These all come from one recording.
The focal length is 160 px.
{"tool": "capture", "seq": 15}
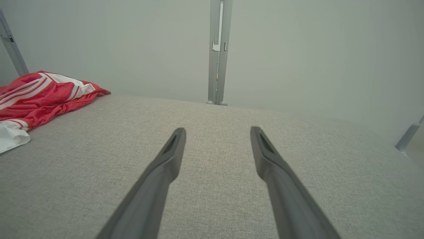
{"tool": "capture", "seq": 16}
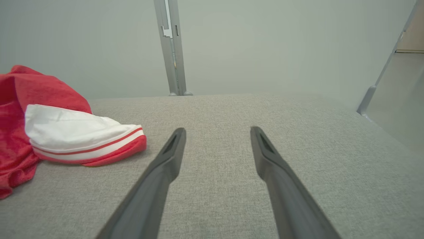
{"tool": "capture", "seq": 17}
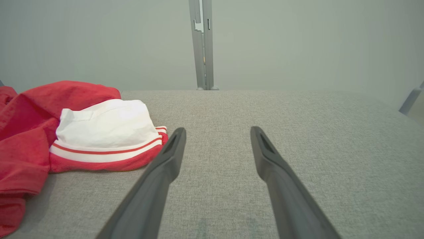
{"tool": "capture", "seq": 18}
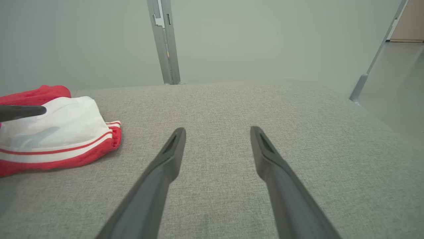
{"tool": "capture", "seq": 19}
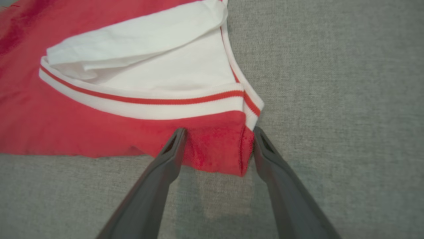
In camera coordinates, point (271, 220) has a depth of 89 mm.
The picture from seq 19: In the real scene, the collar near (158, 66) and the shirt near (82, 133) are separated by 79 mm, point to point.
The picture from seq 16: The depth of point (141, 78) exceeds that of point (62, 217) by 531 mm.
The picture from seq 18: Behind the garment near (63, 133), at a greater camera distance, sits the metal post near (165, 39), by 430 mm.
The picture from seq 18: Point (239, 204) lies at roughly 172 mm from the camera.
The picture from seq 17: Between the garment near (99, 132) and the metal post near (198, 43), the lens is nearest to the garment.
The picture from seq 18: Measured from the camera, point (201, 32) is 637 mm away.
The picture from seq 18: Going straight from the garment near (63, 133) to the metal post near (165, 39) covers 544 mm.
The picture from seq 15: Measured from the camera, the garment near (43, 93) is 356 mm away.
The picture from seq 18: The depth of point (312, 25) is 654 mm.
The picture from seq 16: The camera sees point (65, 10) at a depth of 544 mm.
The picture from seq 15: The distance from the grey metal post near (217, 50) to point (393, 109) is 832 mm.
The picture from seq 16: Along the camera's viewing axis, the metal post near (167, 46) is 636 mm out.
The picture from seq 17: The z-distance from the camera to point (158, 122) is 290 mm.
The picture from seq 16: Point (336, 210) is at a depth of 175 mm.
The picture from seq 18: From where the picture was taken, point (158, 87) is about 421 mm away.
